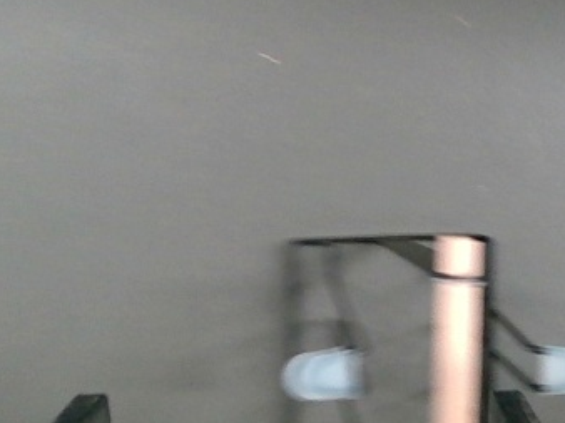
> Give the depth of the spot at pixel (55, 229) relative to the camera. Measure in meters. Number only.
0.421
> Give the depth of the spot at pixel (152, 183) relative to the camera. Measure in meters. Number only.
0.420
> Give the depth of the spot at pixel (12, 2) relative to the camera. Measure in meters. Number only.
0.420
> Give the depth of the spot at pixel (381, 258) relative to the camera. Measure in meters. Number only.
0.419
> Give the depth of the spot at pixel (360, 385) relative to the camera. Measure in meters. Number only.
0.419
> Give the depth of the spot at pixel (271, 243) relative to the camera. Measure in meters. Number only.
0.420
